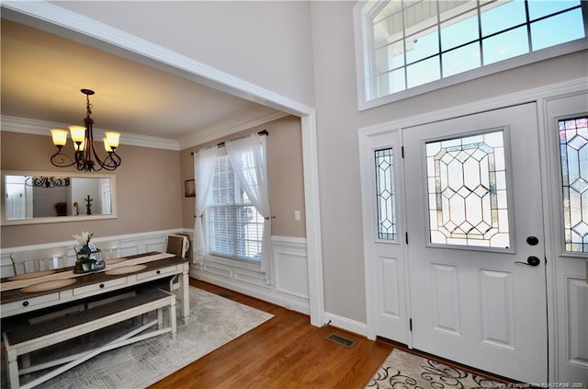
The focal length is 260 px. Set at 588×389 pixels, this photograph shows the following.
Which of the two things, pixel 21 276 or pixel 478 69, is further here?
pixel 21 276

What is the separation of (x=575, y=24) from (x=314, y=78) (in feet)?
6.65

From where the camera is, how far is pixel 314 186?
9.32 feet

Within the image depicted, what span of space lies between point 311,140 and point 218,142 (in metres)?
2.02

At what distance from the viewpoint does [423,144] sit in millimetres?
2191

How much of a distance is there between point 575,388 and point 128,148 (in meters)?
5.84

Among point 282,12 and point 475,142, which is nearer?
point 475,142

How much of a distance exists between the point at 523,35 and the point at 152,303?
384 cm

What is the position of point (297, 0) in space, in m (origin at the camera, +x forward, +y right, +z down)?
(2.78, 0.03, -2.10)

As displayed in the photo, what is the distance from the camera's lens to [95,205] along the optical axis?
13.3 feet

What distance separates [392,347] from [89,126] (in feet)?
12.5

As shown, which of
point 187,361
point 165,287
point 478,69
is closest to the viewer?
point 478,69

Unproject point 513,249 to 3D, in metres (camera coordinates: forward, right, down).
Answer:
(1.83, 1.57, 0.40)

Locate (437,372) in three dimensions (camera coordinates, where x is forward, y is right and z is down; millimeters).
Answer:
(2006, 1128, 1398)

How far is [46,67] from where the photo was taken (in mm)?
2232

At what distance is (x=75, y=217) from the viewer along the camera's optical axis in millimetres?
3840

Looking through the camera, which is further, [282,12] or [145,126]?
[145,126]

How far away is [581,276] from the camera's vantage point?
5.35 ft

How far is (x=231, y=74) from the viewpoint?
2080mm

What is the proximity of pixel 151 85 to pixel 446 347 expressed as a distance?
3692 mm

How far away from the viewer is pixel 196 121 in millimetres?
3934

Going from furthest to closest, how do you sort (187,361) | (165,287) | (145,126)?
(145,126) → (165,287) → (187,361)

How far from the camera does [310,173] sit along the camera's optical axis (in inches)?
112
